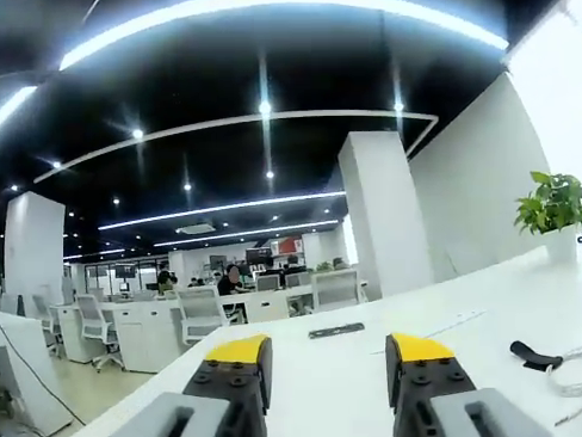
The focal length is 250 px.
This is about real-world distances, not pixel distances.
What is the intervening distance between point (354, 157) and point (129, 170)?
349.4 centimetres

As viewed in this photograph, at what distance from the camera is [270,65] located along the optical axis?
85.63 inches

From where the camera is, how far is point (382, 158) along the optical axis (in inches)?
119.09

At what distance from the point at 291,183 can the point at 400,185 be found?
2249 mm

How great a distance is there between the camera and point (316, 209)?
529.8cm

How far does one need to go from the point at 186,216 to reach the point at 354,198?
11.860 feet

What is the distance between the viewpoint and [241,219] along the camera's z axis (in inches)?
212.14

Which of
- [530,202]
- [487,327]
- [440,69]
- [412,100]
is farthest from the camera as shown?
[412,100]

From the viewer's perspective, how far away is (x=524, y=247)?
1.696m

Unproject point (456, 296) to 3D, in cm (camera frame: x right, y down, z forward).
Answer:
(52.2, 25.4, 65.3)

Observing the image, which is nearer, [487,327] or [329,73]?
[487,327]

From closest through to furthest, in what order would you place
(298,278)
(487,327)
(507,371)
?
(507,371)
(487,327)
(298,278)

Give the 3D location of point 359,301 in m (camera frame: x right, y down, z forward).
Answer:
(0.628, 0.779, 2.207)

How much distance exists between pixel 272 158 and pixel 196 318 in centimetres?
261.8

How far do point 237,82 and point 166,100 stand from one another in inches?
33.90

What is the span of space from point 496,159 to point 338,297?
224.9cm

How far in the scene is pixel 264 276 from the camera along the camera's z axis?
4.400 m

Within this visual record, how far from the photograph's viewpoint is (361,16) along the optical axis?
1.615 m

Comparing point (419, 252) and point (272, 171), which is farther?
point (272, 171)

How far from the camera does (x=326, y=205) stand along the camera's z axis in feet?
17.415

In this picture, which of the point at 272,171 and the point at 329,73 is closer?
the point at 329,73

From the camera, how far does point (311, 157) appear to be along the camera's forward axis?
394.4cm

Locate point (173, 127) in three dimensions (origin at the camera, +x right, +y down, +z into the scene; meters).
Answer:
(-1.521, -1.140, 2.808)
